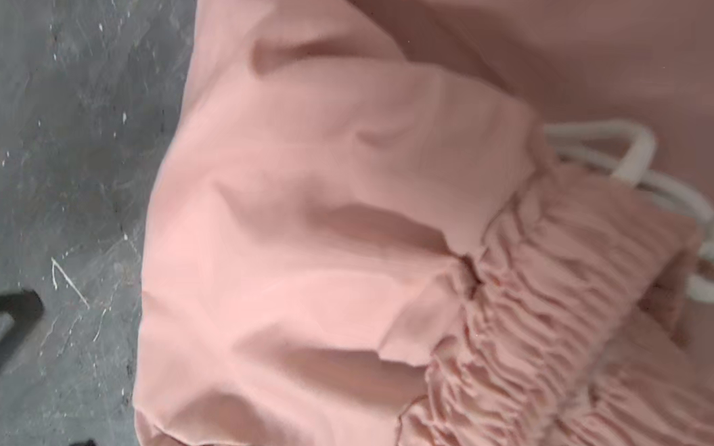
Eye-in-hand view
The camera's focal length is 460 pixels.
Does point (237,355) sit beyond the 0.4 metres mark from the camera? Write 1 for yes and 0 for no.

0

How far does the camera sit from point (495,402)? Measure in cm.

12.6 centimetres.

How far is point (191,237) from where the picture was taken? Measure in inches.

7.0 inches.

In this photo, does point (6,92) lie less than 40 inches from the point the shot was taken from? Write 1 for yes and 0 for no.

1

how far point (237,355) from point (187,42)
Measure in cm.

18.5 centimetres.

